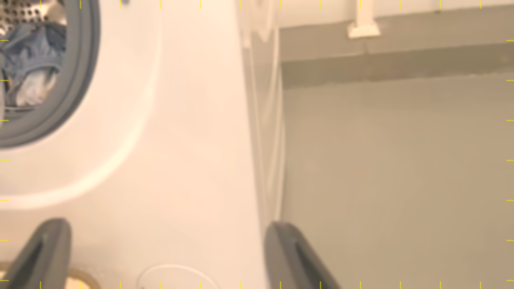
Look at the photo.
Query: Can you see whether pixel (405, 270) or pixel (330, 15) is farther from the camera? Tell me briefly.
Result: Looks like pixel (330, 15).
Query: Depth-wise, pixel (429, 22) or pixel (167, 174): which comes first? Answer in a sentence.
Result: Pixel (167, 174) is in front.
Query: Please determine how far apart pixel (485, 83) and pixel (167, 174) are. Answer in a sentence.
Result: They're about 0.89 m apart.
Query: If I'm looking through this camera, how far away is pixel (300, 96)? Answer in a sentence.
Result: It's about 1.19 m away.
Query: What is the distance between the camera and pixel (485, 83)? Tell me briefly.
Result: About 1.16 m from the camera.
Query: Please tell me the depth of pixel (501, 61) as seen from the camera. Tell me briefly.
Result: About 1.18 m.
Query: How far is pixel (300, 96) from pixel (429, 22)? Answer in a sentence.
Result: That's roughly 0.34 m.
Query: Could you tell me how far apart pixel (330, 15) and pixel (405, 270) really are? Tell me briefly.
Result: Straight line: 0.69 m.
